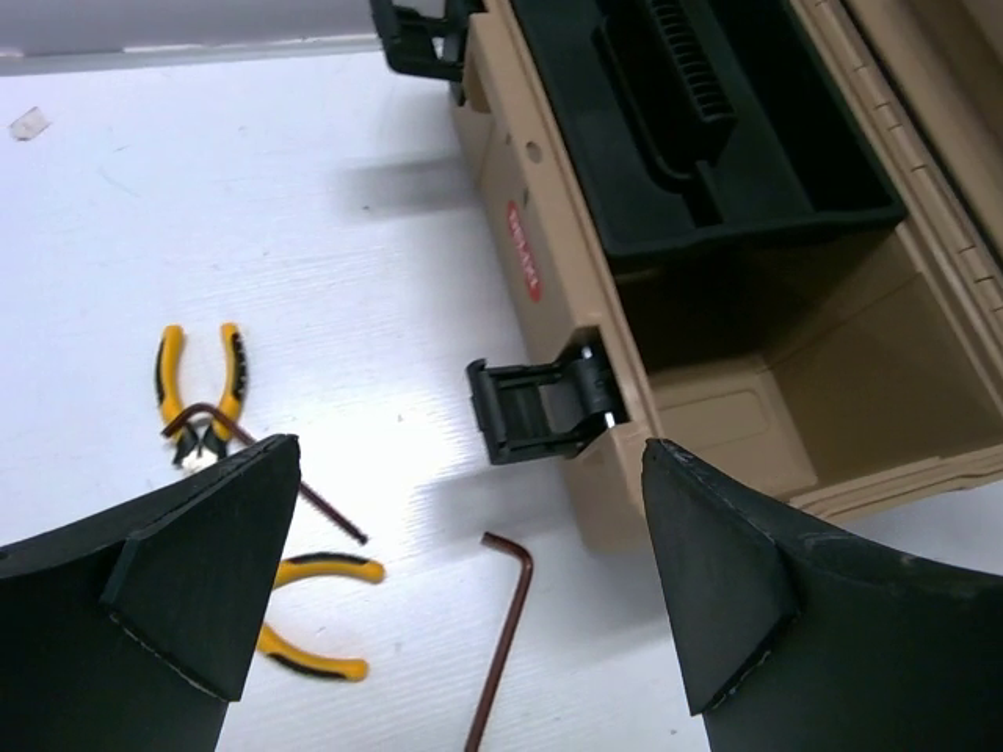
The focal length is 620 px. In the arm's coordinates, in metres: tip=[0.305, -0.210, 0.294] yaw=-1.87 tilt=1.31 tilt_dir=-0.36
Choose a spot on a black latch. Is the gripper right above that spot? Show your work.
Black latch: at (538, 411)
Going straight down, the gripper lands at: (391, 575)
Gap right in the picture ≈ 0.062 m
Gap up in the picture ≈ 0.068 m
Picture right, in the arm's axes = (cos(yaw), sin(yaw)) = (cos(-1.87), sin(-1.87)) = (-0.295, -0.956)
Picture up, in the arm's axes = (-sin(yaw), cos(yaw)) = (0.956, -0.295)
Move = gap right × picture right + gap up × picture up = 0.062 × (-0.295, -0.956) + 0.068 × (0.956, -0.295) = (0.047, -0.079) m
New position = tip + move = (0.305, -0.210) + (0.047, -0.079) = (0.352, -0.289) m
Distance to move = √(0.047² + (-0.079)²) = 0.092 m
Lined up (within 0.02 m)? 0.092 ≥ 0.02, so no
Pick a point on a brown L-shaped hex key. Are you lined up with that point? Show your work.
Brown L-shaped hex key: at (492, 541)
Going straight down, the gripper lands at: (391, 575)
Gap right in the picture ≈ 0.065 m
Gap up in the picture ≈ 0.022 m
Picture right, in the arm's axes = (cos(yaw), sin(yaw)) = (cos(-1.87), sin(-1.87)) = (-0.295, -0.956)
Picture up, in the arm's axes = (-sin(yaw), cos(yaw)) = (0.956, -0.295)
Move = gap right × picture right + gap up × picture up = 0.065 × (-0.295, -0.956) + 0.022 × (0.956, -0.295) = (0.002, -0.069) m
New position = tip + move = (0.305, -0.210) + (0.002, -0.069) = (0.307, -0.279) m
Distance to move = √(0.002² + (-0.069)²) = 0.069 m
Lined up (within 0.02 m)? 0.069 ≥ 0.02, so no
